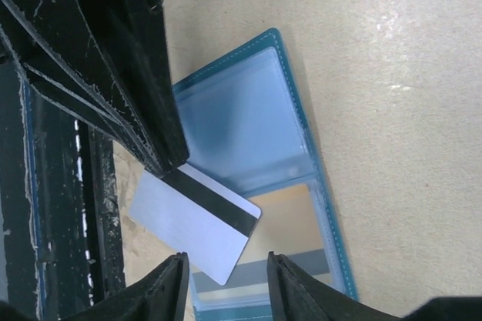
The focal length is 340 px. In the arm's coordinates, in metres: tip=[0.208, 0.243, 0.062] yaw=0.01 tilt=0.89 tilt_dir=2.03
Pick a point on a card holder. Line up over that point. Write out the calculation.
Card holder: pixel (254, 152)
Where the gripper would land: (271, 253)
Error right in the picture ~ -0.006 m
Error up in the picture ~ 0.058 m
Picture right, in the arm's axes = (cos(yaw), sin(yaw)) = (cos(0.01), sin(0.01)) = (1.000, 0.010)
Picture up, in the arm's axes = (-sin(yaw), cos(yaw)) = (-0.010, 1.000)
Move = error right * picture right + error up * picture up = -0.006 * (1.000, 0.010) + 0.058 * (-0.010, 1.000) = (-0.007, 0.058) m
Goal = tip + move = (0.208, 0.243) + (-0.007, 0.058) = (0.201, 0.301) m
Distance to move = sqrt((-0.007)**2 + 0.058**2) = 0.058 m
Lined up before the move (within 0.02 m)? 0.058 >= 0.02, so no
